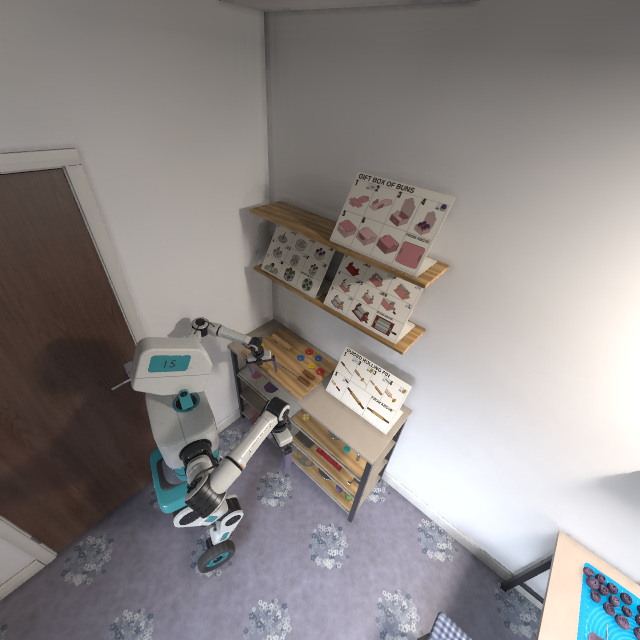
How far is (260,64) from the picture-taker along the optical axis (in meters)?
1.393

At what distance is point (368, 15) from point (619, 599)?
96.08 inches

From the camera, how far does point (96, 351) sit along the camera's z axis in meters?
1.424

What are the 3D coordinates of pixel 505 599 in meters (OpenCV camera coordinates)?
(1.081, 1.628, 1.779)

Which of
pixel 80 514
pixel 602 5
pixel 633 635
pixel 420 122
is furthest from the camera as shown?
pixel 80 514

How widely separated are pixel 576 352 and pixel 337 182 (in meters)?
1.174

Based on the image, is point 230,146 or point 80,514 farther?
point 80,514

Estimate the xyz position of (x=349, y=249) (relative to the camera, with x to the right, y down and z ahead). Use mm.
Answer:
(124, -298, 1289)

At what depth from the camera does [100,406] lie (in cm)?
157.0

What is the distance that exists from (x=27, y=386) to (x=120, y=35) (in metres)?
1.364

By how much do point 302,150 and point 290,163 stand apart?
0.357 ft

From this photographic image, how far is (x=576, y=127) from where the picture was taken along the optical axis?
2.767 feet

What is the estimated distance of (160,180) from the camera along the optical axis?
1.297m

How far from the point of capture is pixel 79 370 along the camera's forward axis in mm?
1405

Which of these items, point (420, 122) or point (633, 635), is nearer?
point (420, 122)

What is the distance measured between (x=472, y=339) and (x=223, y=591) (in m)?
1.920

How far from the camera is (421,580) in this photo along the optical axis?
5.970 ft

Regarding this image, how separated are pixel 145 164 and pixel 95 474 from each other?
169.3 centimetres

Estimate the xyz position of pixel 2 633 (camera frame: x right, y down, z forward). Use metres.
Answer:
(-1.595, 1.575, 1.535)

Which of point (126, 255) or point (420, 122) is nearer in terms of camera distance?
point (420, 122)

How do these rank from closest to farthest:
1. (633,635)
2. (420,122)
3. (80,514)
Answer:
(420,122), (633,635), (80,514)

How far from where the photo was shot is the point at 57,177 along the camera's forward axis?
1.049m

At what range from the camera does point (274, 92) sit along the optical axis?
4.735ft
